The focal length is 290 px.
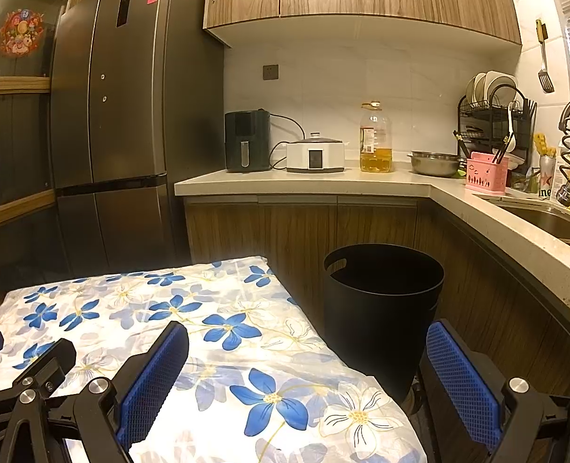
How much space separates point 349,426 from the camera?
10.30 inches

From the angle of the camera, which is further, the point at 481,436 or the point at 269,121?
the point at 269,121

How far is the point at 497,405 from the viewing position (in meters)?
0.055

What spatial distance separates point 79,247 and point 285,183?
1045 millimetres

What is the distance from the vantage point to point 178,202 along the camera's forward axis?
1.129 meters

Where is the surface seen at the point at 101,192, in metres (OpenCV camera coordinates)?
(-0.774, -0.172, 1.033)

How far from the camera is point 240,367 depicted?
0.357 m

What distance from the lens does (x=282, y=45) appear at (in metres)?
1.364

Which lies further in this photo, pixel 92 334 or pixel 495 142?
pixel 495 142

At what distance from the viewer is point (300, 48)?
1.354 m

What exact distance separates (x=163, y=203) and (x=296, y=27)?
1013 mm

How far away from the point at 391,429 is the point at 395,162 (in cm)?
140.1

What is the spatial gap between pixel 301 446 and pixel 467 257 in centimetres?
62.4

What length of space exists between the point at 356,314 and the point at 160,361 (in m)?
0.373

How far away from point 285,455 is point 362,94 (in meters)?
1.542

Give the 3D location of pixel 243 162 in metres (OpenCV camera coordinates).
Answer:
(-0.191, -0.315, 1.295)

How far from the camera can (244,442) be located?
9.84 inches

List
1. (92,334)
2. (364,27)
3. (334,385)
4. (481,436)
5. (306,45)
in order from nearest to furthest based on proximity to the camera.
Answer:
(481,436)
(334,385)
(92,334)
(364,27)
(306,45)

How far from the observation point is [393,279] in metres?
0.586

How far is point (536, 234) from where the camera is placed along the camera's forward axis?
1.225 ft

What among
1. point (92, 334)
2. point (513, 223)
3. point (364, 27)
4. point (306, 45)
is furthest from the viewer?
point (306, 45)

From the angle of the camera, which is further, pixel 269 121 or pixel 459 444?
pixel 269 121

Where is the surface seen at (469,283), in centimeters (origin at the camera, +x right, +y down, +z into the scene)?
(46.1, 12.6, 61.3)
